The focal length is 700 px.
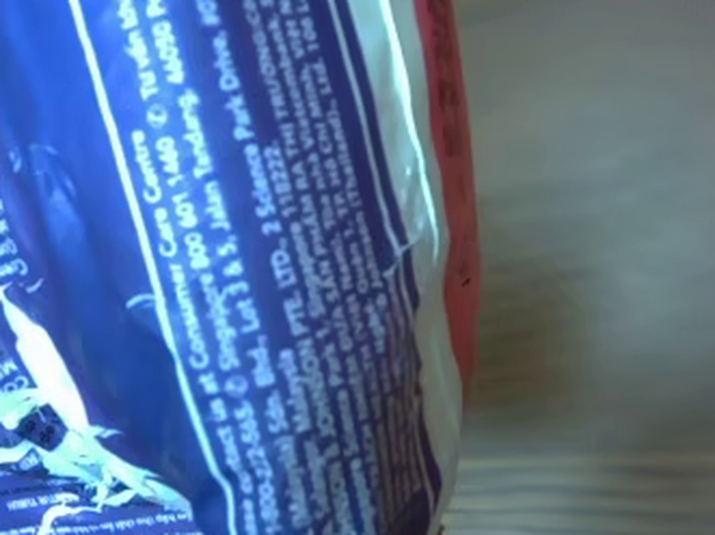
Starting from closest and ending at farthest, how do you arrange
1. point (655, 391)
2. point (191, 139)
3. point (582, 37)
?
point (191, 139) < point (655, 391) < point (582, 37)

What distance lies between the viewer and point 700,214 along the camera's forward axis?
0.304m

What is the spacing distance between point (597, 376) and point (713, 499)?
65 mm

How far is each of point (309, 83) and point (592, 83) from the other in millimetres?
291

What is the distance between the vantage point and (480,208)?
1.101 feet

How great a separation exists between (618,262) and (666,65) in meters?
0.088

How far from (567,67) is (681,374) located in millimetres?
145

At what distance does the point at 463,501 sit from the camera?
0.323m

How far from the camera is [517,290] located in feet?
1.067

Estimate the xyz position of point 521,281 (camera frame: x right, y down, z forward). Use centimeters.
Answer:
(7.4, 0.7, 32.5)

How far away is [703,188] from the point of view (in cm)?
30.5

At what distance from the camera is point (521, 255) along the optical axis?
32.6cm

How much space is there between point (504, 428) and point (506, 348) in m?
0.036

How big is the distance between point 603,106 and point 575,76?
19 mm

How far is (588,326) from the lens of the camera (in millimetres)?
313

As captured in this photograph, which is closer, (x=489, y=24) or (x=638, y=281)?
(x=638, y=281)

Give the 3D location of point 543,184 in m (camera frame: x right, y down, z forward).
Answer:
(0.084, -0.038, 0.327)

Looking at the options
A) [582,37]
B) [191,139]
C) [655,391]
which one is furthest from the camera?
[582,37]

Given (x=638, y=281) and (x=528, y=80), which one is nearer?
(x=638, y=281)

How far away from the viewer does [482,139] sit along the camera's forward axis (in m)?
0.339

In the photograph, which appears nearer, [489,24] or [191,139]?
[191,139]

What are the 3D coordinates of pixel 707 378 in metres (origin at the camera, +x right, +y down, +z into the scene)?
(0.144, 0.046, 0.296)

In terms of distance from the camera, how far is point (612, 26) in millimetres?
324
